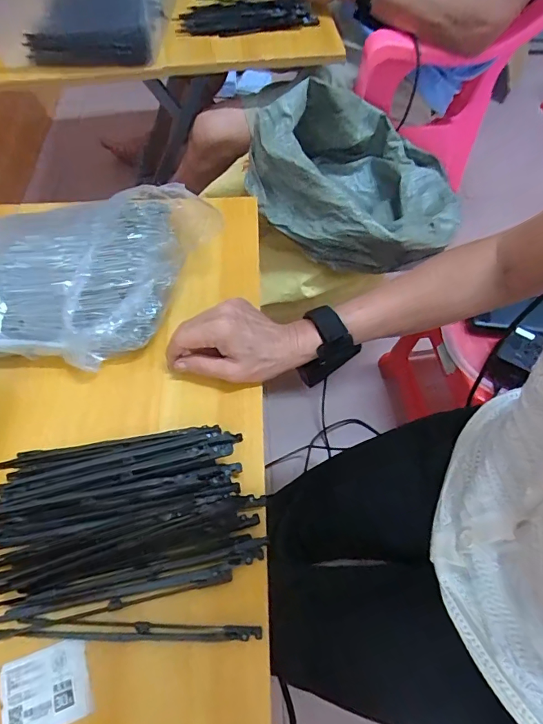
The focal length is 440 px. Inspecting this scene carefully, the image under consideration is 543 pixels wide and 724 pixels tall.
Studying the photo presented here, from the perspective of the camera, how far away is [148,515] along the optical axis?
0.337m

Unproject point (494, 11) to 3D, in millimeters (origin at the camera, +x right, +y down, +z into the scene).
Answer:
(344, -540, 684)

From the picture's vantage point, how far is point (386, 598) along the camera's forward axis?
1.520 feet

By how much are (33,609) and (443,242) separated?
2.085 feet

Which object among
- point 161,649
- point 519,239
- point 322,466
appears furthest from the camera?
point 322,466

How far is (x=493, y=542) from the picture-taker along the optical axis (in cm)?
35.8

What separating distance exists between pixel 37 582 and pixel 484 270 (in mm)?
438

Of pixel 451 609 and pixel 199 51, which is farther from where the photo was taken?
pixel 199 51

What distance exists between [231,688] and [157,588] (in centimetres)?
8.5

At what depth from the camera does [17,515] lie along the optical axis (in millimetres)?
345

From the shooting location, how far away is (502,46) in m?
0.736

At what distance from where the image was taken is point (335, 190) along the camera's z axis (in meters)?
0.579

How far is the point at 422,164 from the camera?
0.783 metres

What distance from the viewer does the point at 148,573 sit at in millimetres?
331

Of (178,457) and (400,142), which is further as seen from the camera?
(400,142)

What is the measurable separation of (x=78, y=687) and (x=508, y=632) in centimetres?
31.4

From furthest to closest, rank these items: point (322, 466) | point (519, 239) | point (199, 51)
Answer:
point (199, 51)
point (322, 466)
point (519, 239)

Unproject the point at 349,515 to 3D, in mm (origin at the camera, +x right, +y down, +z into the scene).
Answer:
(91, 177, 512)

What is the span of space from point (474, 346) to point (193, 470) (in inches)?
20.71

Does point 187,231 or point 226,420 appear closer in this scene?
point 226,420

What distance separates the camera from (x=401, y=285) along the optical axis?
0.412 meters

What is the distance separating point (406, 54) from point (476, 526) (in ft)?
2.488

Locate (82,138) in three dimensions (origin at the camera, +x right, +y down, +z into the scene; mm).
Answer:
(-598, -705, 1399)
